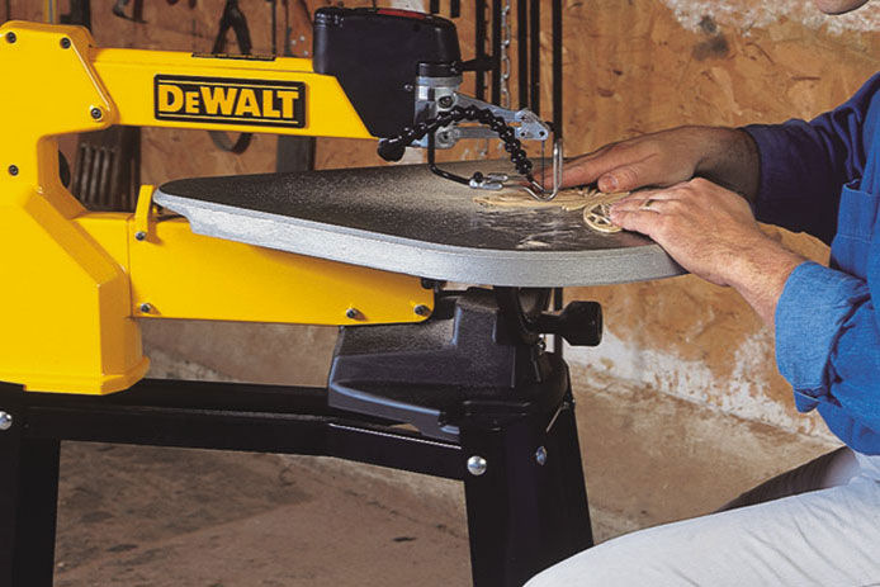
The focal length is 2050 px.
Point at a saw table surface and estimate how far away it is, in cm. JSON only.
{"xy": [412, 226], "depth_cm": 187.9}
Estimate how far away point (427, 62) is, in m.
1.990
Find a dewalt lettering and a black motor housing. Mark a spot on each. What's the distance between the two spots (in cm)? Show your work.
Dewalt lettering: pixel (230, 100), depth ≈ 204.0 cm
Black motor housing: pixel (382, 58), depth ≈ 199.7 cm
Difference across the image ≈ 15.7 cm
Depth difference = 204.0 - 199.7 = 4.3 cm
Distance = √(difference across the image² + depth difference²) = √(15.7² + 4.3²) = 16.3 cm
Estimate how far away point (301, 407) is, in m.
2.168
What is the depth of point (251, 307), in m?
2.073
